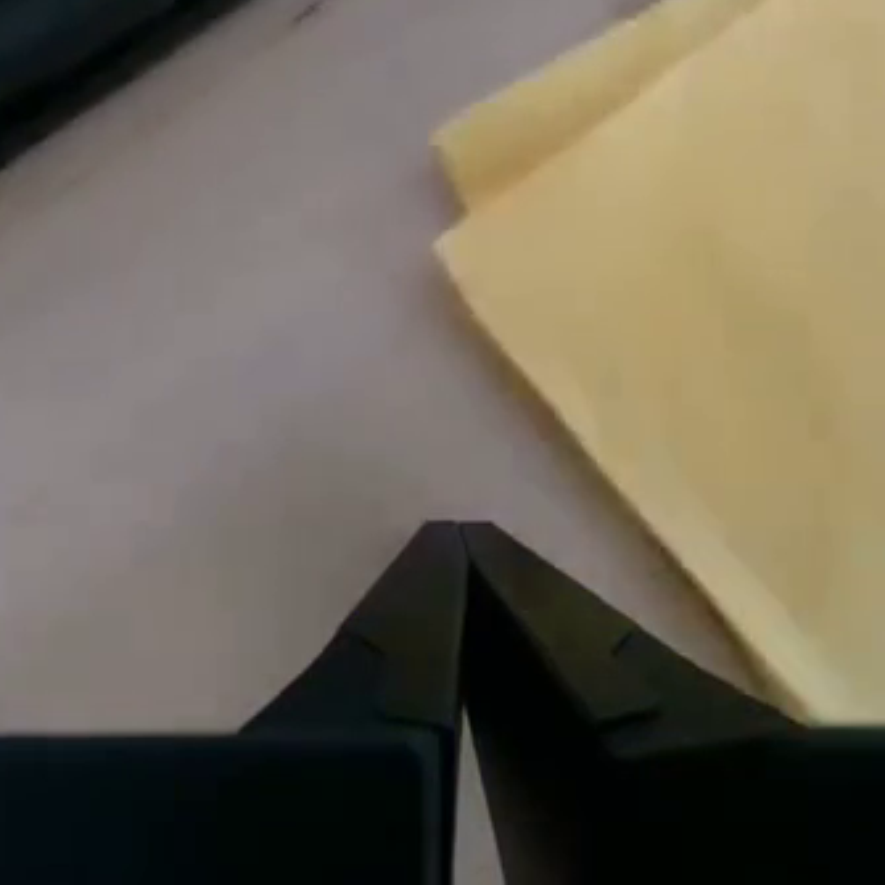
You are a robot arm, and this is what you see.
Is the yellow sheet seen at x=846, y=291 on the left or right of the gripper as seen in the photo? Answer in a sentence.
From the hand's current position, the yellow sheet seen at x=846, y=291 is to the right.
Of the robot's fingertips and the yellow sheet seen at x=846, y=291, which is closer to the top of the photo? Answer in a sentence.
The yellow sheet seen at x=846, y=291 is nearer the top of the photo than the robot's fingertips.
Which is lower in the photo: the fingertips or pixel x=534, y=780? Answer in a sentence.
In the photo, pixel x=534, y=780 appears lower than the fingertips.
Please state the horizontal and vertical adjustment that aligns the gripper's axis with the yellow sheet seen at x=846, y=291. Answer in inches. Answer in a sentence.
The in-plane displacement from the gripper axis to the yellow sheet seen at x=846, y=291 amounts to 2.3in to the right and 1.2in up.
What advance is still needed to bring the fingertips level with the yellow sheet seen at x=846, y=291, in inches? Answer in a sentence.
The gripper's remaining advance to be level with the yellow sheet seen at x=846, y=291 is 1.2in.
